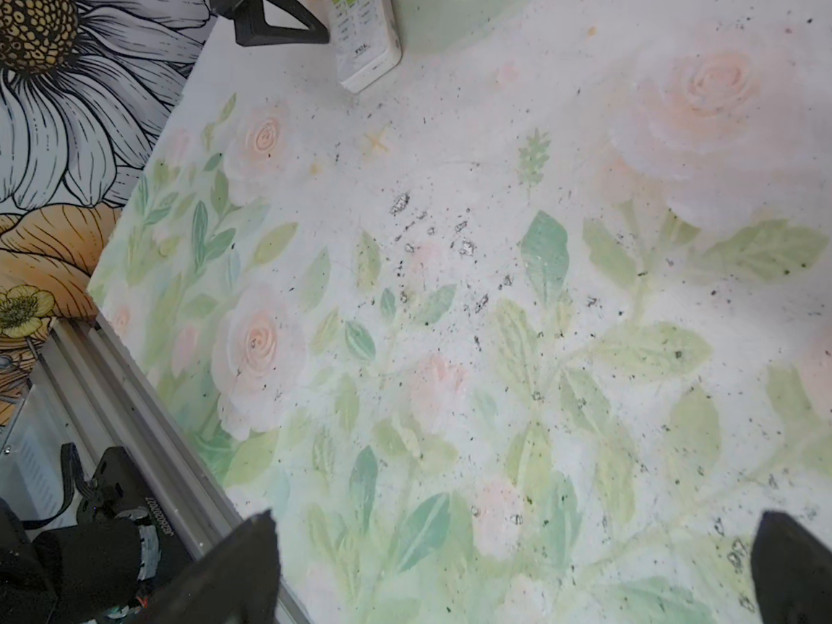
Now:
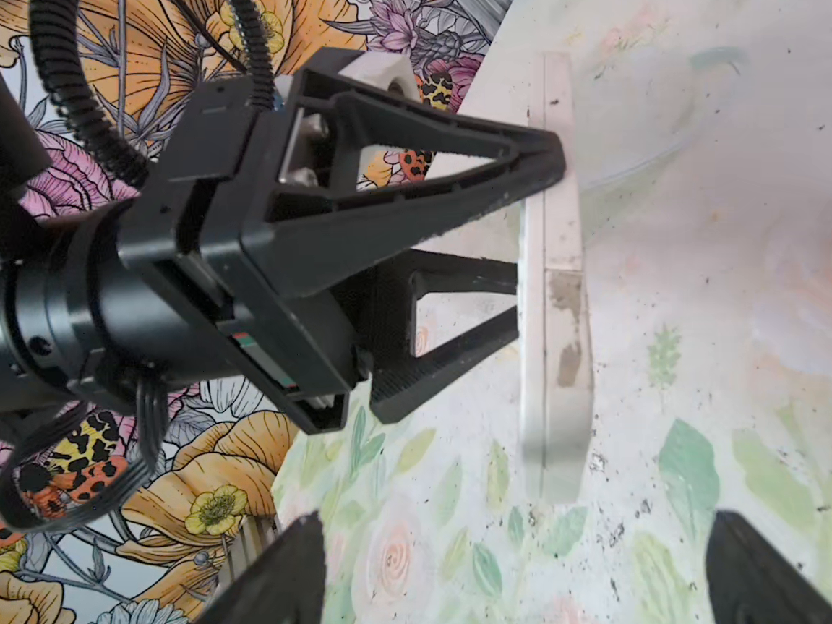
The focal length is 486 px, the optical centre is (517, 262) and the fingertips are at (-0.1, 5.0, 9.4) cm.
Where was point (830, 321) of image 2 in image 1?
[671, 134]
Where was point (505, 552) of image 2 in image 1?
[378, 325]
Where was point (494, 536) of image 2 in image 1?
[367, 314]
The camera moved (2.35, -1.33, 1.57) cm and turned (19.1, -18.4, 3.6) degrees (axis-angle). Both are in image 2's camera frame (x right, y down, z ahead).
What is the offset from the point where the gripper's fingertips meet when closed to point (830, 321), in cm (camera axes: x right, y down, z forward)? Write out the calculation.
Match in image 1: (671, 134)
Lens distortion: small, but non-square pixels can throw off triangulation
Estimated depth: about 22.2 cm
Right of the camera: about 14.3 cm
Down from the camera: about 2.5 cm
Offset = (right, down, depth) - fingertips = (14.3, 2.5, 22.2) - (-0.1, 5.0, 9.4) = (14.4, -2.5, 12.8) cm
Between the fingers? no
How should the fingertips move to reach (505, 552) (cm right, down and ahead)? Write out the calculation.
Match in image 1: (378, 325)
Lens distortion: small, but non-square pixels can throw off triangulation
Estimated depth: about 29.9 cm
Right of the camera: about -0.7 cm
Down from the camera: about 16.6 cm
Offset = (right, down, depth) - fingertips = (-0.7, 16.6, 29.9) - (-0.1, 5.0, 9.4) = (-0.6, 11.6, 20.5) cm
Between the fingers? no
